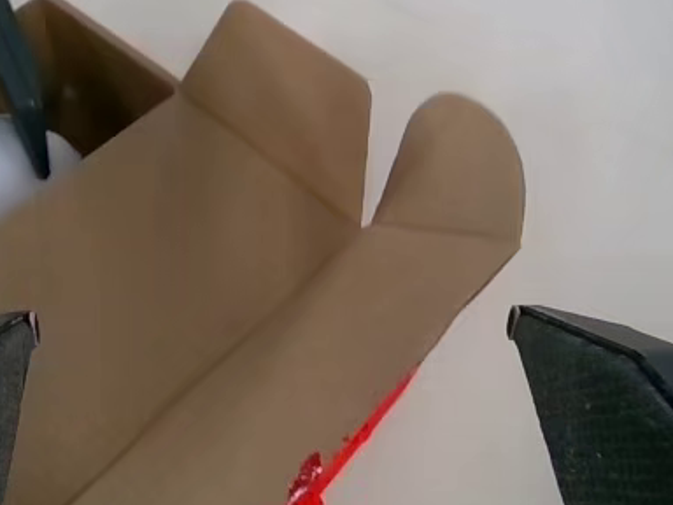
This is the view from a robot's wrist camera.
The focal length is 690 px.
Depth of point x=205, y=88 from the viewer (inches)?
about 9.9 in
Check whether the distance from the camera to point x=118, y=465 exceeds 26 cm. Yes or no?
no
